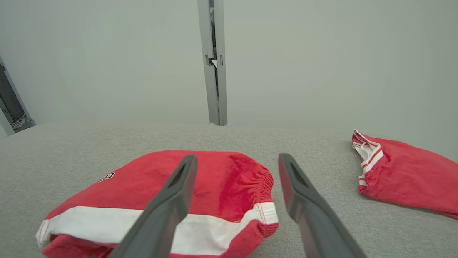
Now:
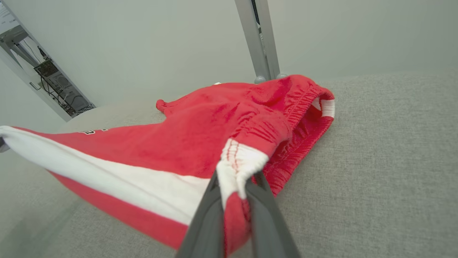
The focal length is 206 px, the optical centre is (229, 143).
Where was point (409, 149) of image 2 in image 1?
[294, 156]
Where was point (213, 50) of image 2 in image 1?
[180, 96]
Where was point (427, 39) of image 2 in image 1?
[313, 116]
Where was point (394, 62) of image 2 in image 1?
[297, 127]
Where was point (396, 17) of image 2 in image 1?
[297, 101]
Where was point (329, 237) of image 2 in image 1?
hidden
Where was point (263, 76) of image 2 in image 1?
[214, 123]
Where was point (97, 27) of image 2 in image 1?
[77, 55]
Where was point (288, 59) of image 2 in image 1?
[234, 114]
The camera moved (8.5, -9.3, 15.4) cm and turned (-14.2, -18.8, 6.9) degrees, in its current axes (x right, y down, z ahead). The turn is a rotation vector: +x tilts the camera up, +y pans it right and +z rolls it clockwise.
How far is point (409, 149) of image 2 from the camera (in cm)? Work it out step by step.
Match in image 1: (294, 156)
Lens distortion: too large to triangulate
Depth ≈ 17.1 cm
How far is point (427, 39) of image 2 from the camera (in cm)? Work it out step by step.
Match in image 1: (313, 116)
Lens distortion: too large to triangulate
Depth ≈ 42.6 cm
